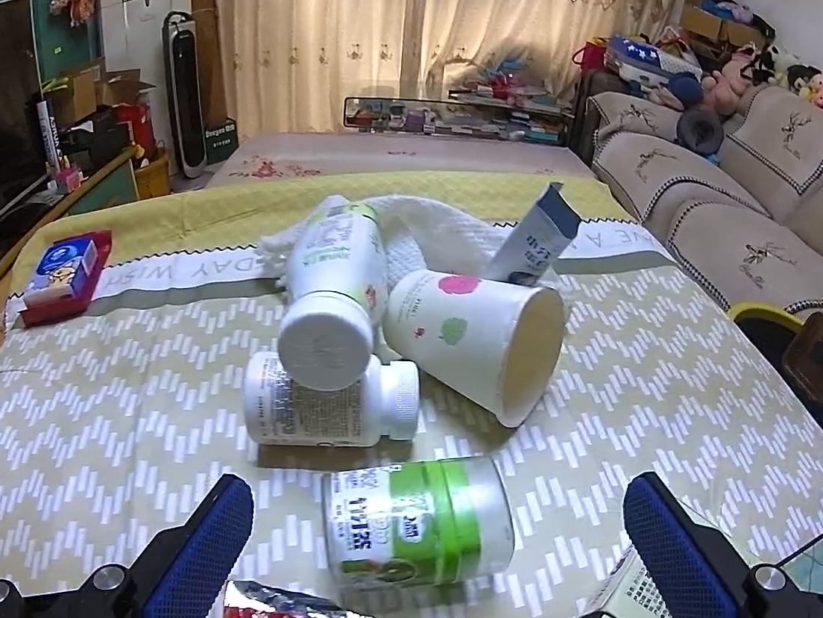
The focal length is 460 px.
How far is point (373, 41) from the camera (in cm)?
224.8
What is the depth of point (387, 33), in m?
2.231
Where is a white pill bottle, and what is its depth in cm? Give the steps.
Pixel: (326, 401)
Edge pixels: (243, 398), (418, 401)
Size in the image = √((418 - 243)² + (401 - 398)²) = 175 px
Real size ≈ 8.1 cm
Distance = focal length × real size / size in the image = 460 × 8.1 / 175 = 21.3 cm
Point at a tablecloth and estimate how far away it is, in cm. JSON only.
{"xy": [87, 430], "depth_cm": 21.2}
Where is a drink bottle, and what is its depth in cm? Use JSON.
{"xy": [335, 289], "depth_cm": 19.2}
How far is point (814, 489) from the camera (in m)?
0.220
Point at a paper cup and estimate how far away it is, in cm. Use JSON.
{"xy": [481, 341], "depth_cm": 21.1}
